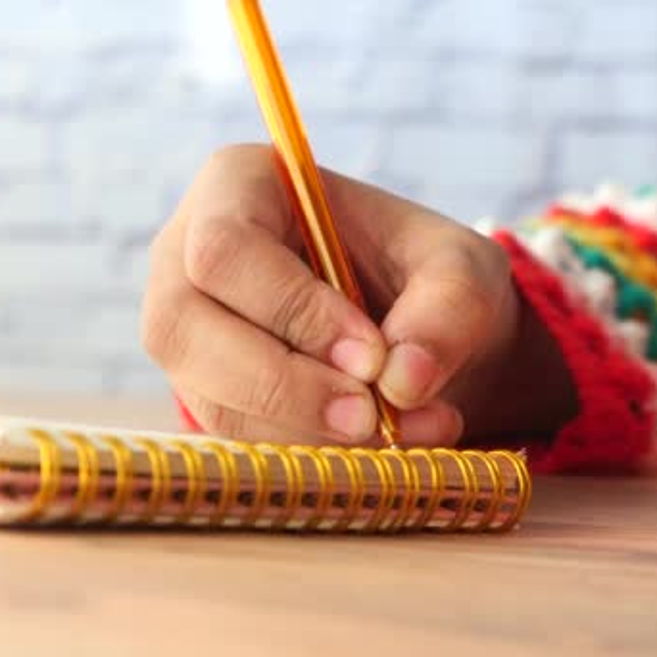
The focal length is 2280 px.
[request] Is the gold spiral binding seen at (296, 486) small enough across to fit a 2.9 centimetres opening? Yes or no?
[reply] Yes
